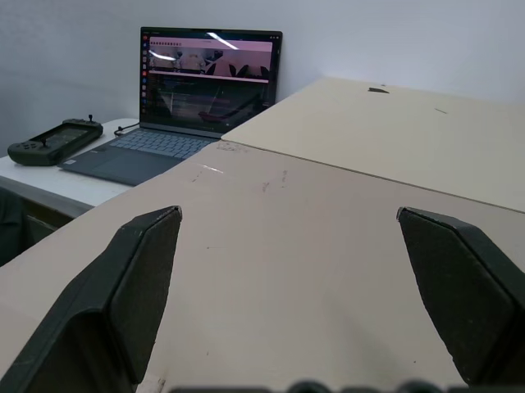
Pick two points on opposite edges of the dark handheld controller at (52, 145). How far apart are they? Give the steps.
Actual size ≈ 19.6 cm
Opposite edges: (15, 162), (100, 124)
Size in pixels = √((100 - 15)² + (162 - 124)²) = 93 px
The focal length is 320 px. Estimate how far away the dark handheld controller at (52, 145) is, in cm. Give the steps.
Depth = focal length · actual size / size in pixels = 320 · 19.6 / 93 = 67.4 cm
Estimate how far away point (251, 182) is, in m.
0.28
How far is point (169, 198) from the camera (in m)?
0.26
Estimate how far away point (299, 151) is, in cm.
34.3
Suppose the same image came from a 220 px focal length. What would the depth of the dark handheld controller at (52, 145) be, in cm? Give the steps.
Depth = focal length · actual size / size in pixels = 220 · 19.6 / 93 = 46.4 cm
